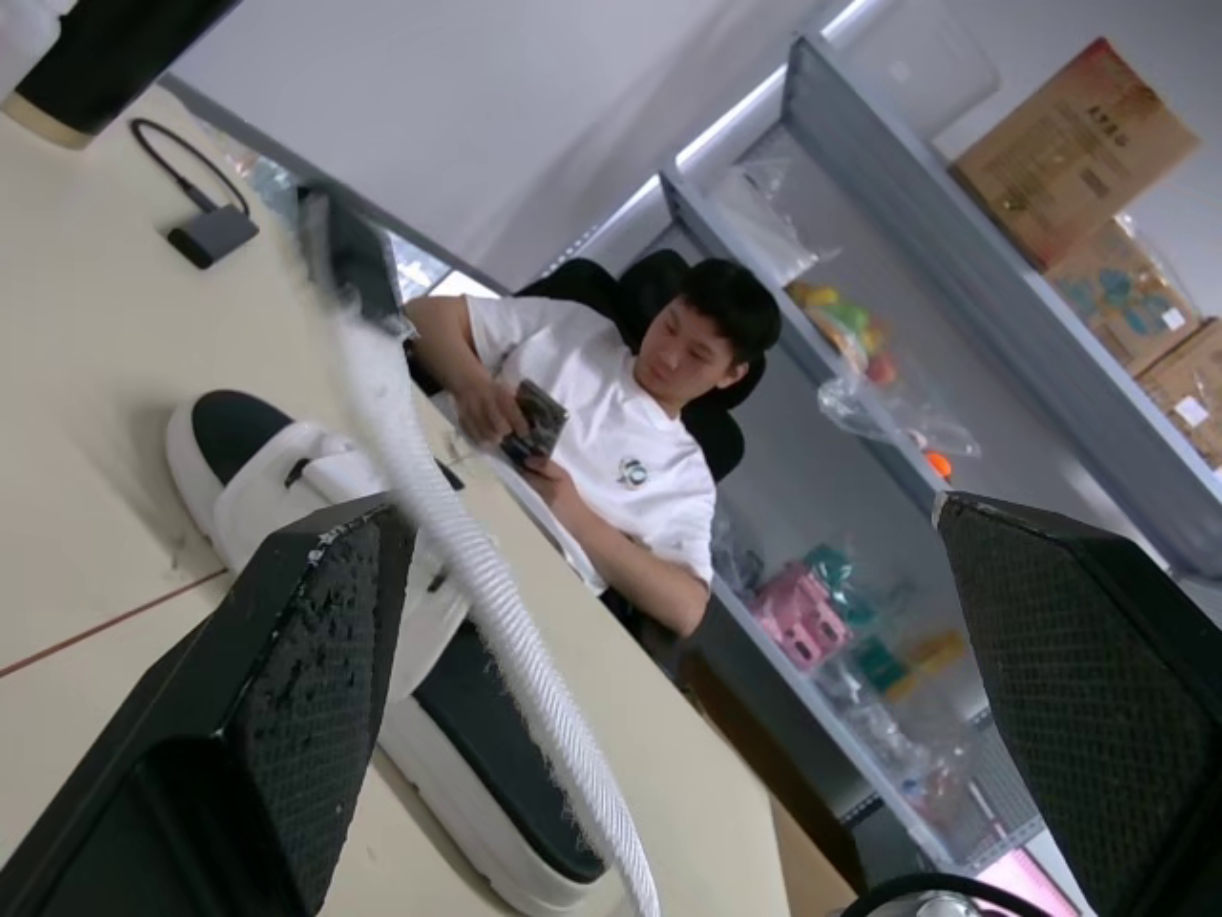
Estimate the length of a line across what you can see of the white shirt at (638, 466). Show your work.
True size ~ 53.3 cm
Endpoints: (515, 298), (711, 566)
Size in pixels = sqrt((711 - 515)**2 + (566 - 298)**2) = 332 px
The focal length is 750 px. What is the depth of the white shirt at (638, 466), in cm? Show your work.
Depth = focal length * true size / size in pixels = 750 * 53.3 / 332 = 120.4 cm
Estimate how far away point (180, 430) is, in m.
0.292
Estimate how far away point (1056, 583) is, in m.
0.075
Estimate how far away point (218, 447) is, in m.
0.291
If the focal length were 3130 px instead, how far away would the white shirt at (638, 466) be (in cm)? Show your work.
Depth = focal length * true size / size in pixels = 3130 * 53.3 / 332 = 502.5 cm
